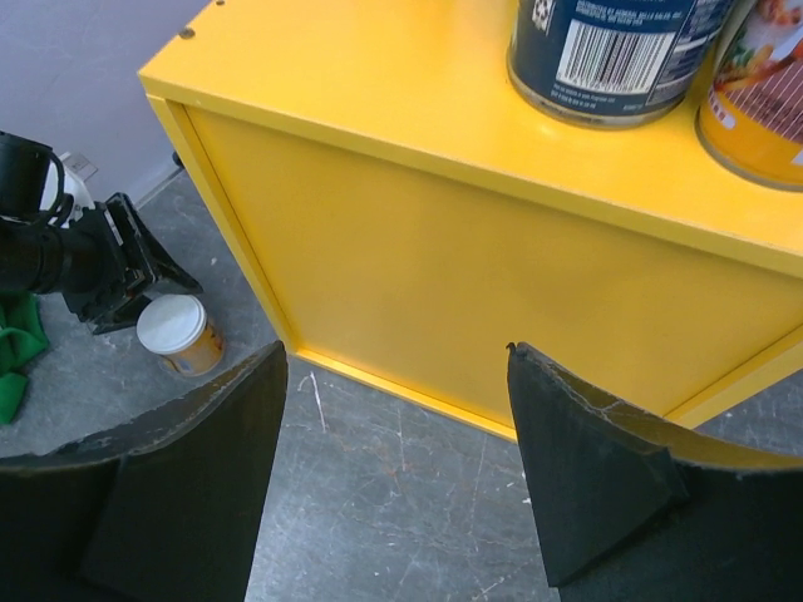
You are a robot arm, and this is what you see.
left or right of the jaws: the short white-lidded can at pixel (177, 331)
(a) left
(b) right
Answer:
a
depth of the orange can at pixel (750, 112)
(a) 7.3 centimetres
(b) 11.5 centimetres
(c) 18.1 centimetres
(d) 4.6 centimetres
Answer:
c
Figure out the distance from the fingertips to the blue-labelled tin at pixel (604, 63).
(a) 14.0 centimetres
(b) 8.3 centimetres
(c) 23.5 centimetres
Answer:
a
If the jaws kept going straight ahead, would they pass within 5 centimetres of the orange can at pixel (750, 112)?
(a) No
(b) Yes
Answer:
a
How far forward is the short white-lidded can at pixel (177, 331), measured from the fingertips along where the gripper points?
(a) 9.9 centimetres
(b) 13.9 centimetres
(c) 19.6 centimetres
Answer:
c
